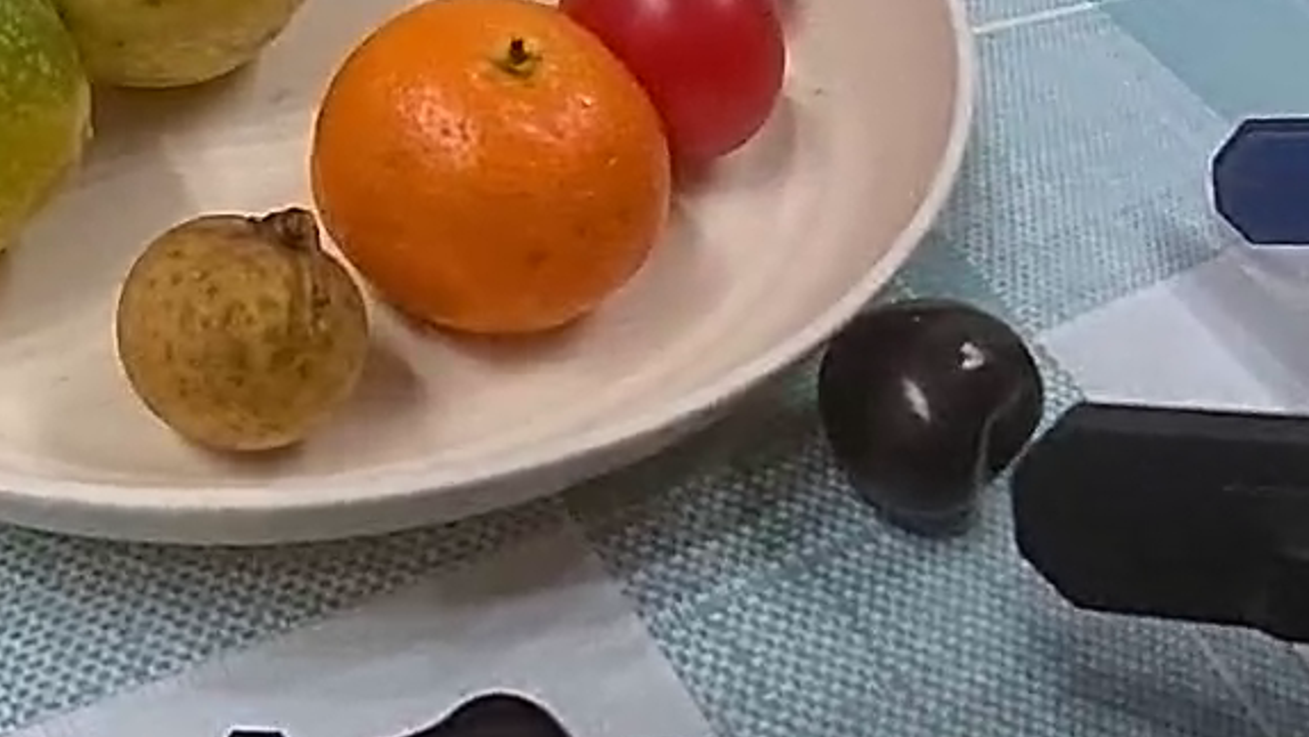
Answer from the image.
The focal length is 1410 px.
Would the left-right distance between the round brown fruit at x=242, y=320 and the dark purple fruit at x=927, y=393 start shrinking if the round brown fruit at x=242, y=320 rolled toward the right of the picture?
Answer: yes
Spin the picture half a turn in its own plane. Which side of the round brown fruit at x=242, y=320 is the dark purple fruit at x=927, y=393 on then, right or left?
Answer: left
